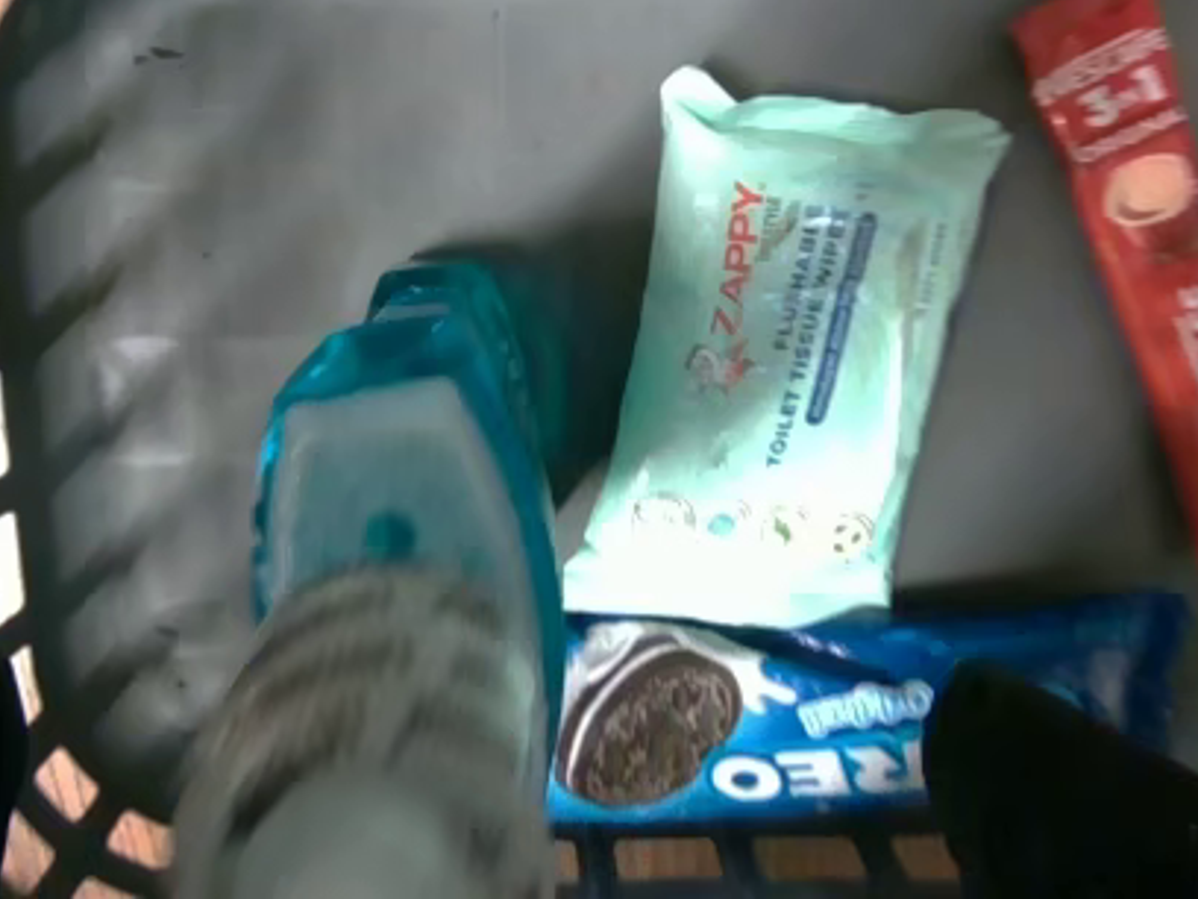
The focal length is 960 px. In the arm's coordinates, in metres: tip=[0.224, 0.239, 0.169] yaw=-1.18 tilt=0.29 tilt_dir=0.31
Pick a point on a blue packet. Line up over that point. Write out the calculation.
Blue packet: at (738, 727)
Where the gripper would land: (456, 709)
Gap right in the image ≈ 0.072 m
Gap up in the image ≈ -0.075 m
Image right, in the arm's axes = (cos(yaw), sin(yaw)) = (cos(-1.18), sin(-1.18)) = (0.381, -0.925)
Image up, in the arm's axes = (-sin(yaw), cos(yaw)) = (0.925, 0.381)
Move = gap right × image right + gap up × image up = 0.072 × (0.381, -0.925) + (-0.075) × (0.925, 0.381) = (-0.042, -0.095) m
New position = tip + move = (0.224, 0.239) + (-0.042, -0.095) = (0.182, 0.144) m
Distance to move = √((-0.042)² + (-0.095)²) = 0.104 m
Lined up to begin with (within 0.02 m)? 0.104 ≥ 0.02, so no
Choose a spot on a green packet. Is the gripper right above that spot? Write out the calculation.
Green packet: at (817, 192)
Where the gripper would land: (456, 709)
Gap right in the image ≈ 0.079 m
Gap up in the image ≈ 0.054 m
Image right, in the arm's axes = (cos(yaw), sin(yaw)) = (cos(-1.18), sin(-1.18)) = (0.381, -0.925)
Image up, in the arm's axes = (-sin(yaw), cos(yaw)) = (0.925, 0.381)
Move = gap right × image right + gap up × image up = 0.079 × (0.381, -0.925) + 0.054 × (0.925, 0.381) = (0.080, -0.053) m
New position = tip + move = (0.224, 0.239) + (0.080, -0.053) = (0.304, 0.186) m
Distance to move = √(0.080² + (-0.053)²) = 0.096 m
Lined up (within 0.02 m)? 0.096 ≥ 0.02, so no
